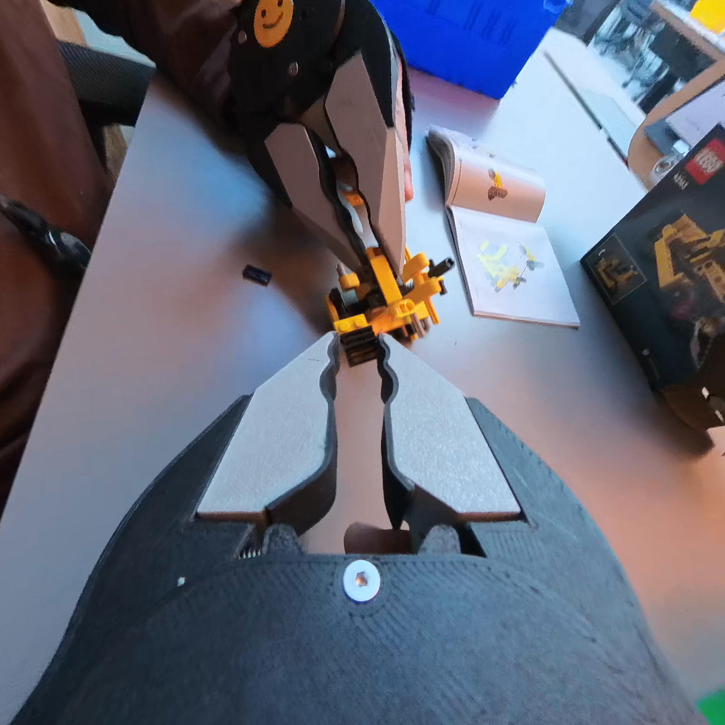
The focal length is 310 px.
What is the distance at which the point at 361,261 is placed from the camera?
16.4cm

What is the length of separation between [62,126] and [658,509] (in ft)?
1.520

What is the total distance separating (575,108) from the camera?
19.92 inches

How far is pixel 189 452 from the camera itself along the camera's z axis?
7.6cm

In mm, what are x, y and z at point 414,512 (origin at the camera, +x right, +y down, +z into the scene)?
(12, 34, 70)

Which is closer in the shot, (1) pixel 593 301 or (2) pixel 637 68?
(1) pixel 593 301

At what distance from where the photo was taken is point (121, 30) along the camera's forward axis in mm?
256

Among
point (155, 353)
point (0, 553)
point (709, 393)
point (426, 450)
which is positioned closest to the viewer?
point (426, 450)

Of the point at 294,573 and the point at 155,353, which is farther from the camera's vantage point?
the point at 155,353

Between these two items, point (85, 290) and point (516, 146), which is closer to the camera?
point (85, 290)

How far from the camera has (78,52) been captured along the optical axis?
31.1 centimetres

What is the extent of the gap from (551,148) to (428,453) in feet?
1.659

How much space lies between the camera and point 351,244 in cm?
16.1

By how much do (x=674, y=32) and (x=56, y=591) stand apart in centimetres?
273.6

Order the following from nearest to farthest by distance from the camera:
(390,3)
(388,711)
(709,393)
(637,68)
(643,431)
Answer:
(388,711), (643,431), (709,393), (390,3), (637,68)

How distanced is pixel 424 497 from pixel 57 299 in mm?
263

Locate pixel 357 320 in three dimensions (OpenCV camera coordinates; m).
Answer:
(-0.003, -0.021, 0.155)

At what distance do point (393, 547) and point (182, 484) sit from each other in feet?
0.379

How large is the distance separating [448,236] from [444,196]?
54 mm

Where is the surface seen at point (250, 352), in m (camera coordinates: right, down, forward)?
(-0.063, -0.006, 0.175)

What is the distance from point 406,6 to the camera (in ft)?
1.153

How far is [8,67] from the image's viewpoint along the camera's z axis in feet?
0.584

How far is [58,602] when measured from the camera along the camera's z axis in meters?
0.112
